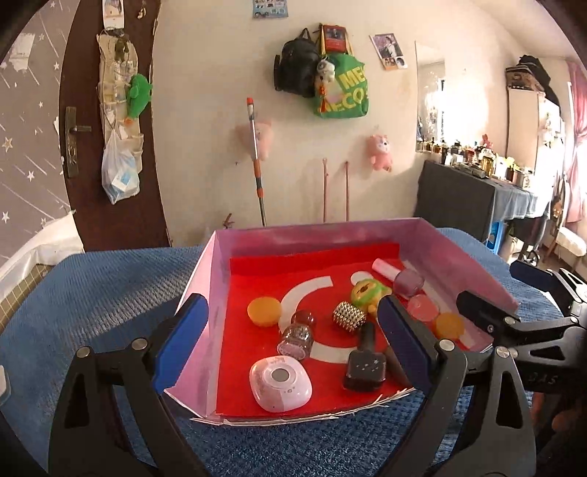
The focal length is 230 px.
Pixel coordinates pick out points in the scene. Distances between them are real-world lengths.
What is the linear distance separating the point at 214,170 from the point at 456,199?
4.933 ft

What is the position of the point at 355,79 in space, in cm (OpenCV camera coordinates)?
(34.8, -83.7, 98.3)

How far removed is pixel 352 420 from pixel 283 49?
51.15 inches

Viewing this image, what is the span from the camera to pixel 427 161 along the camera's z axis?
1353 millimetres

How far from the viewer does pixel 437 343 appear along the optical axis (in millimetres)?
65

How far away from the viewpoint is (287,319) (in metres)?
0.241

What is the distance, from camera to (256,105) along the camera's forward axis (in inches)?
44.85

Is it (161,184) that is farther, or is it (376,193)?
(376,193)

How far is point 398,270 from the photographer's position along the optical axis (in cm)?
28.2

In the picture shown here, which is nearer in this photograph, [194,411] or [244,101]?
[194,411]

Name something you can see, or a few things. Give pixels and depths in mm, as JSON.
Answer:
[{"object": "thin pink cardboard box", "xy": [206, 279], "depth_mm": 233}]

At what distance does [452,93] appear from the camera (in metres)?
1.190

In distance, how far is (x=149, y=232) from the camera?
1144 millimetres

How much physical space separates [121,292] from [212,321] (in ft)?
0.587

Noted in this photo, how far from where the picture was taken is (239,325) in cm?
23.2

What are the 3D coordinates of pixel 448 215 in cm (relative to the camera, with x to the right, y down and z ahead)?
(101.4, -12.5, 120.9)

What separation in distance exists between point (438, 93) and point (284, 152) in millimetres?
1299

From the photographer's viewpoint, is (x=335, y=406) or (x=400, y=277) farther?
(x=400, y=277)
